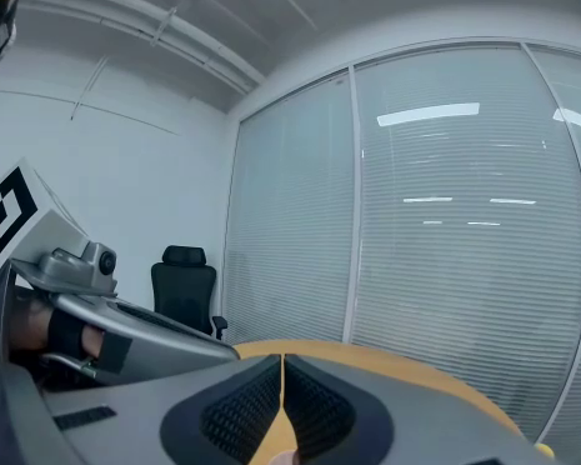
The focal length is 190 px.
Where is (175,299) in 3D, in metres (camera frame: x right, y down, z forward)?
(-0.902, 0.503, 1.257)

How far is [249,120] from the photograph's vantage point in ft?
5.276

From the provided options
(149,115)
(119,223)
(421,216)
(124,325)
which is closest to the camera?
(124,325)

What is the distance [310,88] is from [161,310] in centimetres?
197.9

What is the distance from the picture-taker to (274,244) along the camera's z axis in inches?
47.42

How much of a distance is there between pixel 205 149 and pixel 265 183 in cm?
86.7

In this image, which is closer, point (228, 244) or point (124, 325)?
point (124, 325)

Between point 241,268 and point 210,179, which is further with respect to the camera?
point 210,179

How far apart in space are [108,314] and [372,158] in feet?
3.468

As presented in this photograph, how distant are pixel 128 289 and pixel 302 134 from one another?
5.508ft

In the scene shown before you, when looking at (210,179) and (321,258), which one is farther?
(210,179)

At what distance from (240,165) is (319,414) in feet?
5.615

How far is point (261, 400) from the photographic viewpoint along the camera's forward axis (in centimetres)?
6.8

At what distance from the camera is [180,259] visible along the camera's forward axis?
1.393m

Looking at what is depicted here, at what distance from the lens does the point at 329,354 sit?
65.9cm

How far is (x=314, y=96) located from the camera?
3.891ft

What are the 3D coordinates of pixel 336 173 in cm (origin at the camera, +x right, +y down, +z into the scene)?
(25.0, -32.4, 100.5)

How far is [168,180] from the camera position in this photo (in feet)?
4.641

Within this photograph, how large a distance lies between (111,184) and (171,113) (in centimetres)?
85.3

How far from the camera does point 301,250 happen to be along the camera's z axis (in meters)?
1.067

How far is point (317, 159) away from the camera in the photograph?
109.3 centimetres

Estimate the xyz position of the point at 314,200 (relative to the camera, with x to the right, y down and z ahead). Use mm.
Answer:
(134, -181, 1067)

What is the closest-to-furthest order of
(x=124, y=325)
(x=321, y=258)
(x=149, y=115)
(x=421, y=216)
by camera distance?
1. (x=124, y=325)
2. (x=421, y=216)
3. (x=321, y=258)
4. (x=149, y=115)
